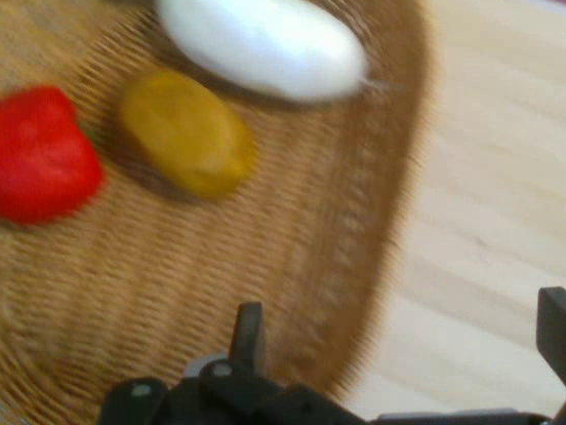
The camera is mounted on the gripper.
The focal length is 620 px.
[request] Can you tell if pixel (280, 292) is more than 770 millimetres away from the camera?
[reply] No.
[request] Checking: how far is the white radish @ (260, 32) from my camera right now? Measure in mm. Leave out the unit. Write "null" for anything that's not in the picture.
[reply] 335
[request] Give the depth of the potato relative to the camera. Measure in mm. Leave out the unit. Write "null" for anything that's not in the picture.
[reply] 328
